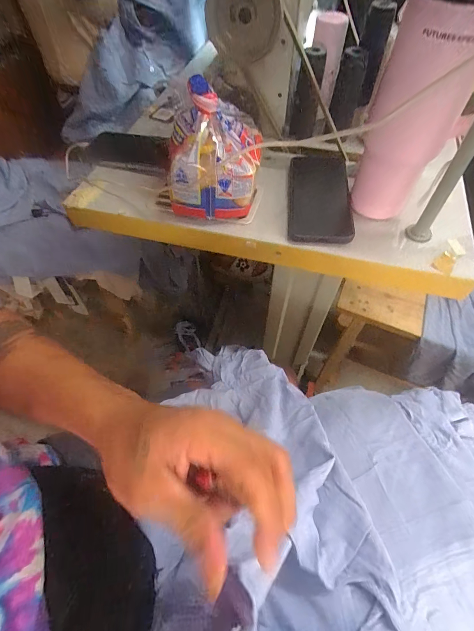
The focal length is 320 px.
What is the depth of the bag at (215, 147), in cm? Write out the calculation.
Edges: (206, 79), (179, 215)
Real size: about 17.0 cm
Size in the image = sqrt((206 - 179)^2 + (215 - 79)^2) = 139 px
Depth = focal length * real size / size in the image = 320 * 17.0 / 139 = 39.1 cm
